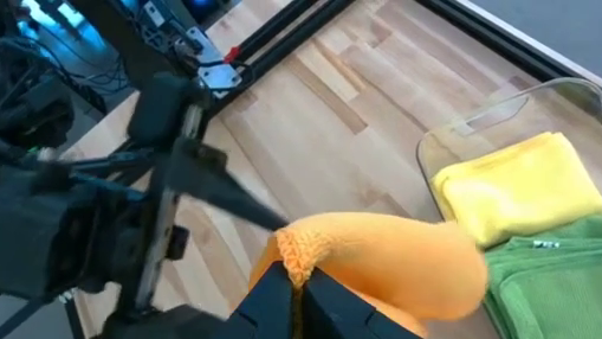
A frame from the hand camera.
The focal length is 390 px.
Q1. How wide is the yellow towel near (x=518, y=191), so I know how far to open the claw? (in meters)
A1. Approx. 0.099 meters

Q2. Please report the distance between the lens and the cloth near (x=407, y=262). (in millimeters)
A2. Approx. 123 millimeters

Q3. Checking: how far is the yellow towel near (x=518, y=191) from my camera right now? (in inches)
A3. Approx. 16.0 inches

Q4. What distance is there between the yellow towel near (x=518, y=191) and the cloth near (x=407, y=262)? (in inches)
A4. Approx. 14.3 inches

